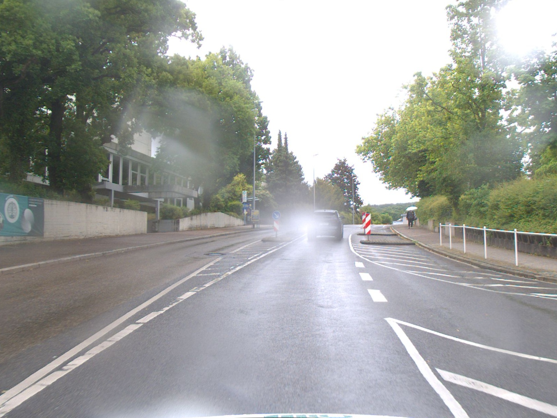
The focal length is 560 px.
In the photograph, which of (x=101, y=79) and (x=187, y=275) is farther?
(x=101, y=79)

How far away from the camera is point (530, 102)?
2037 cm

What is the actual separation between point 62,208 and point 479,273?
16.9 metres

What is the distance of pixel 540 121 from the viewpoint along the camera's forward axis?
2197cm

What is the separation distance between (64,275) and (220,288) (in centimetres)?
400

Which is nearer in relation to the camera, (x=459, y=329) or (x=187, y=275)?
(x=459, y=329)

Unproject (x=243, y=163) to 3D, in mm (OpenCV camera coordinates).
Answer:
(-3201, -3991, 51647)

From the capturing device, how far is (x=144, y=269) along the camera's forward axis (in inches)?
565

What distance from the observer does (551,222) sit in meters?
18.2

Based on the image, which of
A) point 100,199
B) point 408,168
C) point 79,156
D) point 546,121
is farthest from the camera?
point 408,168

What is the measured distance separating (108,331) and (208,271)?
7118 mm

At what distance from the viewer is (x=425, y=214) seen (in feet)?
145

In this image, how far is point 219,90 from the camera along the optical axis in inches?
1897

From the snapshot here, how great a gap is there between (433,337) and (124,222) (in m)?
24.7

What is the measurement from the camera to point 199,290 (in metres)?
10.7

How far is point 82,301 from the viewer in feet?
30.3

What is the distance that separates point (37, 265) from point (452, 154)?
20.9 meters

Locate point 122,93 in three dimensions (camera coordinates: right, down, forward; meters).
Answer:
(-8.04, -5.68, 28.95)

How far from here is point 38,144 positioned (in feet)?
75.3

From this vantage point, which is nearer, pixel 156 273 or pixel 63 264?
pixel 156 273

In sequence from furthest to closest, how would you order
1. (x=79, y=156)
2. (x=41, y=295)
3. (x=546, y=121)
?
1. (x=79, y=156)
2. (x=546, y=121)
3. (x=41, y=295)

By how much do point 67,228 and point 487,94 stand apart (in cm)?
2114

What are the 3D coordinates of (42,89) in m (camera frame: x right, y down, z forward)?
(-8.38, -4.05, 19.96)
